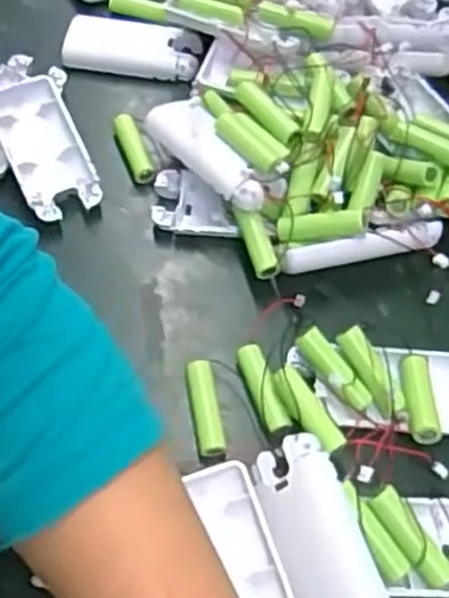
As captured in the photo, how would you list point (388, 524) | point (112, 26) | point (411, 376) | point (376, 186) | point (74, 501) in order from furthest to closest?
point (112, 26) → point (376, 186) → point (411, 376) → point (388, 524) → point (74, 501)

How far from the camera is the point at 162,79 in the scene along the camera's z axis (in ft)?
1.76

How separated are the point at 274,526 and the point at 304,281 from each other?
0.15 metres

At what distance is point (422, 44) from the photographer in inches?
19.13

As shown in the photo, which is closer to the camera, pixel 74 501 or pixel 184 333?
pixel 74 501

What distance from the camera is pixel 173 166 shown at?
0.50 meters

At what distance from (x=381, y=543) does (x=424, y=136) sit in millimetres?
237

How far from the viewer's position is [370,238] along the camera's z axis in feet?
1.44

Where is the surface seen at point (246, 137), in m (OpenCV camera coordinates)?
(0.013, -0.095, 0.459)

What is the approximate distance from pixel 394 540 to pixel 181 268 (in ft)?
0.64

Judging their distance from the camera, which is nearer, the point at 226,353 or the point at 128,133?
the point at 226,353

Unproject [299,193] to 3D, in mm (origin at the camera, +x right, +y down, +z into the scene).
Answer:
(42, -60, 445)

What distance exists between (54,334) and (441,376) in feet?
0.70

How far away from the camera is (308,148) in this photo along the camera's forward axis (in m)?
0.47

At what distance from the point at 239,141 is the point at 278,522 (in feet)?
0.71

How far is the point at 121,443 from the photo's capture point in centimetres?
32.2

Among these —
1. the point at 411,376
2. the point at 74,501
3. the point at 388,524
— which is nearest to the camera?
the point at 74,501

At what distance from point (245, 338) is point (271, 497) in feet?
0.30

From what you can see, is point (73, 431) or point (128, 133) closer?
point (73, 431)

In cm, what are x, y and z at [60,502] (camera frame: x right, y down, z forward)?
(-6.4, 7.9, 31.1)

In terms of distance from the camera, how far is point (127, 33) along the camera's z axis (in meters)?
0.55

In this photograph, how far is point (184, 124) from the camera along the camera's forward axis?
1.556 feet

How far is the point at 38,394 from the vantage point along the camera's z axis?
0.31 metres
